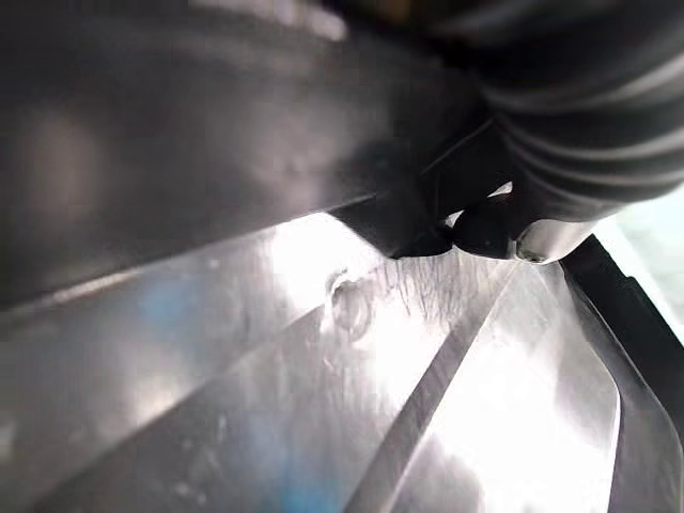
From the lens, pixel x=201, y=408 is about 5.6cm away.
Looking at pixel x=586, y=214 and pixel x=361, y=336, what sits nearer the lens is pixel x=586, y=214.
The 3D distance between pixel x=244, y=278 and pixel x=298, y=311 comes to 1.5cm.
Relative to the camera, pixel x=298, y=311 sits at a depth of 7.5cm.
